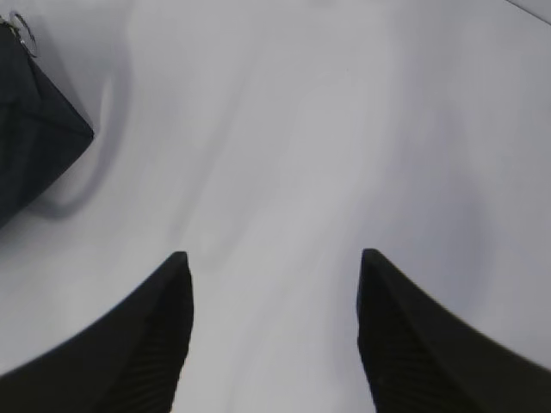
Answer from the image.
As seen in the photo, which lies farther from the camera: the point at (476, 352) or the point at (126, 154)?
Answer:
Farther: the point at (126, 154)
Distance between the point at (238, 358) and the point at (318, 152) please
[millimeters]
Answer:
It's about 199 mm.
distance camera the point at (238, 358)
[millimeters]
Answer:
Roughly 380 mm from the viewpoint.
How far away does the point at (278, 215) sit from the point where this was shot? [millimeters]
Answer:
Maybe 385 mm.
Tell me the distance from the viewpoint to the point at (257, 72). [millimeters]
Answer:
Around 382 mm.
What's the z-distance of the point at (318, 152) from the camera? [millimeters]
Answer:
390 mm, roughly.
